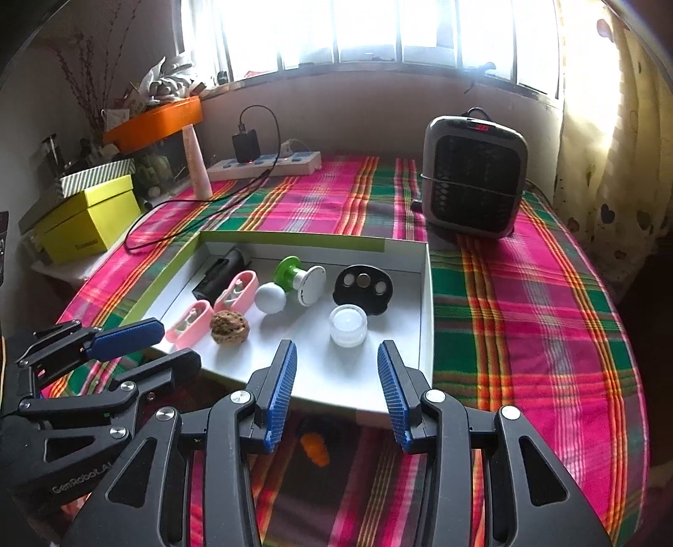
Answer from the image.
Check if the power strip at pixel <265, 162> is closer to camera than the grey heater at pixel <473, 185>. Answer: No.
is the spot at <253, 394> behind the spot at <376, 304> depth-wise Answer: No.
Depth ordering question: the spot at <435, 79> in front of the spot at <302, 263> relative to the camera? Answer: No.
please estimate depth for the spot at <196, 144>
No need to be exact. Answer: 348 mm.
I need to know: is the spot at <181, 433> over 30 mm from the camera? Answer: Yes.
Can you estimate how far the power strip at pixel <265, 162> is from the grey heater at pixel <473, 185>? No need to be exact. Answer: 387 mm.
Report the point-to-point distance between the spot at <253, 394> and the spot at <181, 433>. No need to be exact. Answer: 30 mm.
